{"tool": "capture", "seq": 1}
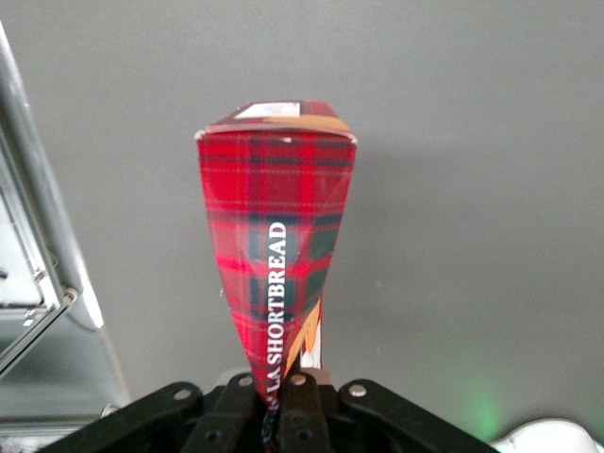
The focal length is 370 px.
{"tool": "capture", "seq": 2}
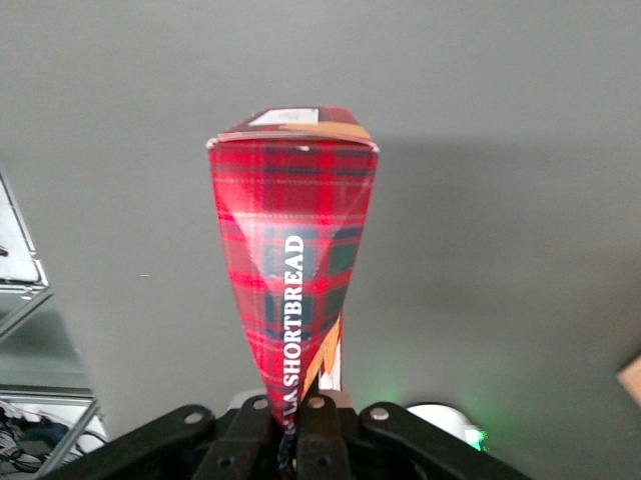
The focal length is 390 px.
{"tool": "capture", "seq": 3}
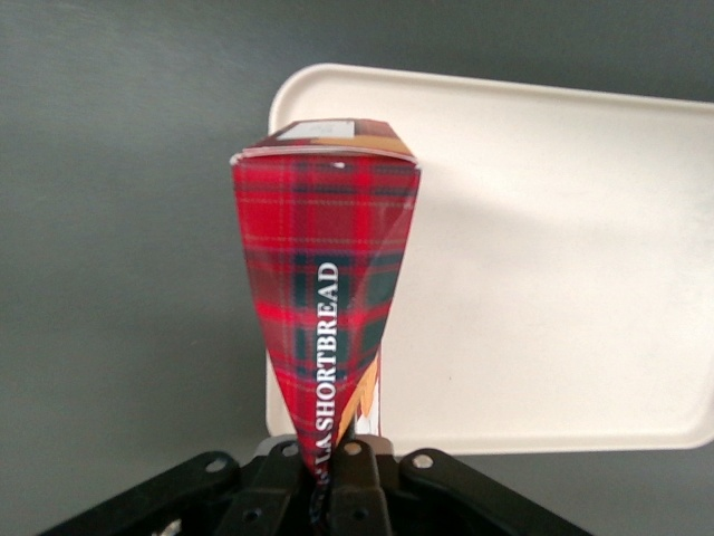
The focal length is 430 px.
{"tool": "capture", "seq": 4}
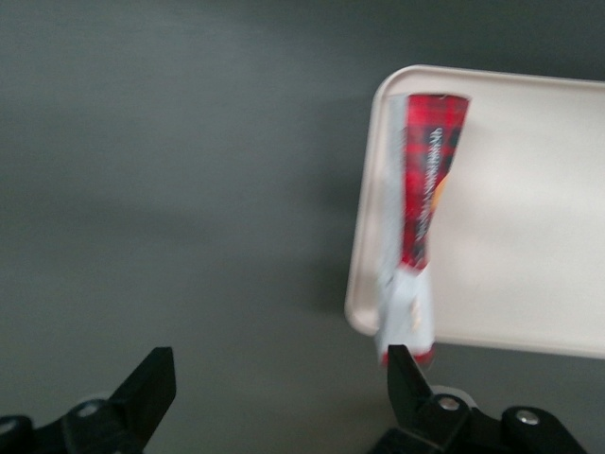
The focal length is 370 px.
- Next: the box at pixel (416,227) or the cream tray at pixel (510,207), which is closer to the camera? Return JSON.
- {"result": "box"}
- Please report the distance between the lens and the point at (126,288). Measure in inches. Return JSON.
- {"result_in": 16.0}
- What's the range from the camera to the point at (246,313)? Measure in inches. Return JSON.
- {"result_in": 16.0}
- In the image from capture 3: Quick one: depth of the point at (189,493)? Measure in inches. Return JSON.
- {"result_in": 3.8}
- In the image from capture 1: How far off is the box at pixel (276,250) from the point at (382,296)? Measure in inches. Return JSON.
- {"result_in": 16.5}
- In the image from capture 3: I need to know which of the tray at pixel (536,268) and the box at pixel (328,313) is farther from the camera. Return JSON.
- {"result": "tray"}
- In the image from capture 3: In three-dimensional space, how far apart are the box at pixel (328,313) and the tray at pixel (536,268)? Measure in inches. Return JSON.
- {"result_in": 9.6}
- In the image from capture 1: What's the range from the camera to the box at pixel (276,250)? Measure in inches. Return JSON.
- {"result_in": 3.9}
